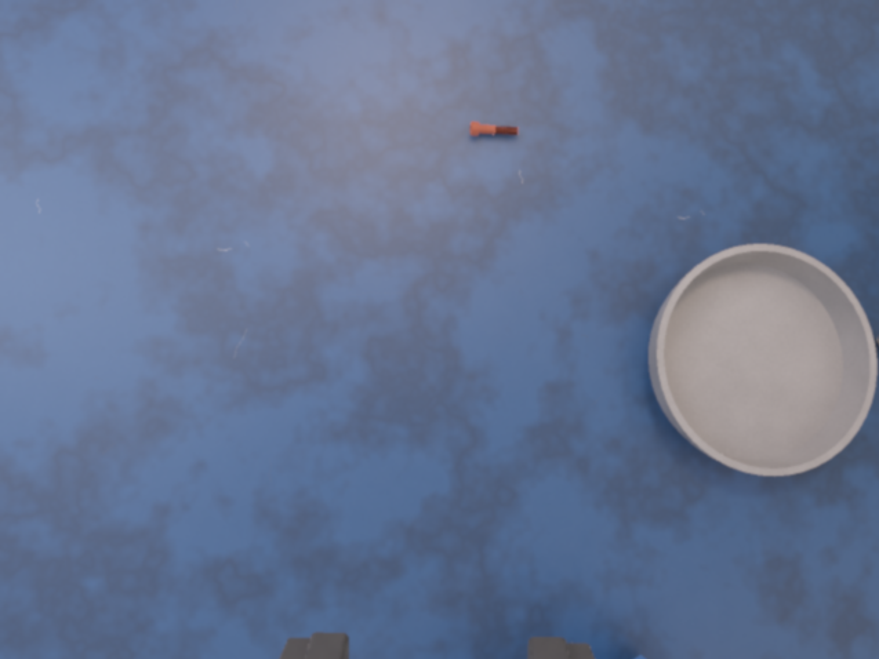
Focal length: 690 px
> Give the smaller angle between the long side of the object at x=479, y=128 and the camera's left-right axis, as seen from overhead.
1°
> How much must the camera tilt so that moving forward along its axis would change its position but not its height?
81°
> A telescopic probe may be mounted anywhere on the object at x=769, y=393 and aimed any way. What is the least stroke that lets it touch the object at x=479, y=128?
7.5 cm
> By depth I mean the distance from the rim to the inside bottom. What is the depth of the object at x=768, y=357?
1.1 cm
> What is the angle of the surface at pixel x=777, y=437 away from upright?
90°
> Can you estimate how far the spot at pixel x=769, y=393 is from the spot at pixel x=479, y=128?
13.6 cm
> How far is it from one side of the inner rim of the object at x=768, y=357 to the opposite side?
7.3 cm
